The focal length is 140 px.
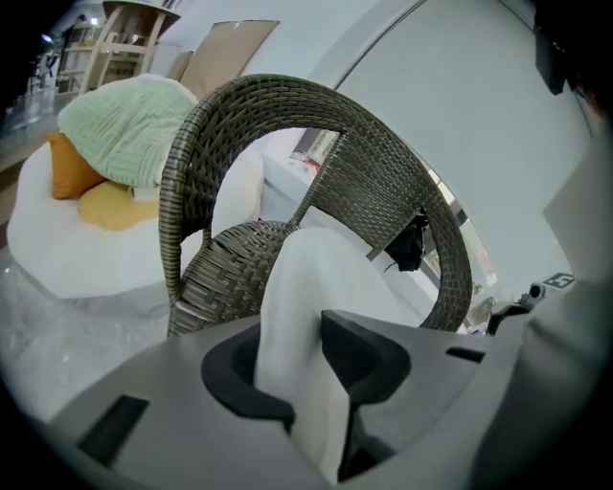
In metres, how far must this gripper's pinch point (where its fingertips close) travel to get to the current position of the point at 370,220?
0.203

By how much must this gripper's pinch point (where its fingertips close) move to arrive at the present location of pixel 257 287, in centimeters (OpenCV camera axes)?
(-5.0, -1.5, 1.1)

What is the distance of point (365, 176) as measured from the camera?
0.216 metres

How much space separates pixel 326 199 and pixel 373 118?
0.157 meters

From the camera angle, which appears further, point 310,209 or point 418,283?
point 418,283

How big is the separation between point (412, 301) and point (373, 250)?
34.7 centimetres

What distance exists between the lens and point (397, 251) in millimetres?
322

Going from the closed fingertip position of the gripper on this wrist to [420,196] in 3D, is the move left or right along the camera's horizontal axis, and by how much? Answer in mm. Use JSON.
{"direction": "right", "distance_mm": 206}

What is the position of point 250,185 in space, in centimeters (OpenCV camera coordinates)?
(-13.2, -14.3, 31.9)

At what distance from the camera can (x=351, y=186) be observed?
22.3 cm

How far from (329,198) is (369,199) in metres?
0.072

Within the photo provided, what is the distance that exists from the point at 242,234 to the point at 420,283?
0.546 meters

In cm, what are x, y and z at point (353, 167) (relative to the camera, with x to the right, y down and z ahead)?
(7.8, -12.3, 20.8)

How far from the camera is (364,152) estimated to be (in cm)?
19.7

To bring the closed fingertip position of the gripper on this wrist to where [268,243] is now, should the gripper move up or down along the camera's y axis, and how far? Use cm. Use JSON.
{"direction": "up", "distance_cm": 5.5}

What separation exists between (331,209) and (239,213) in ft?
0.596

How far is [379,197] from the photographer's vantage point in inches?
9.05

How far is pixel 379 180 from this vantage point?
0.715ft

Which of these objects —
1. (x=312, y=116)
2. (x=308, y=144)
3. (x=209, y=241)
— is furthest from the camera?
(x=308, y=144)

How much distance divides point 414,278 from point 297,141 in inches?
29.10

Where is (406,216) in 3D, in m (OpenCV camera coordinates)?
(0.193, -0.054, 0.239)

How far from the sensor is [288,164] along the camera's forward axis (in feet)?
1.405

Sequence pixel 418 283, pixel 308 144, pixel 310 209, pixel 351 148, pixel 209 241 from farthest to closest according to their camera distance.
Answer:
pixel 308 144
pixel 418 283
pixel 310 209
pixel 351 148
pixel 209 241

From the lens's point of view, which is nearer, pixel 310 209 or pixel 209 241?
pixel 209 241

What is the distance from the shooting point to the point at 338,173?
0.211 meters

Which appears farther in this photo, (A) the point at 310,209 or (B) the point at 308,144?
(B) the point at 308,144

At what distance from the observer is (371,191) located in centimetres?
22.7
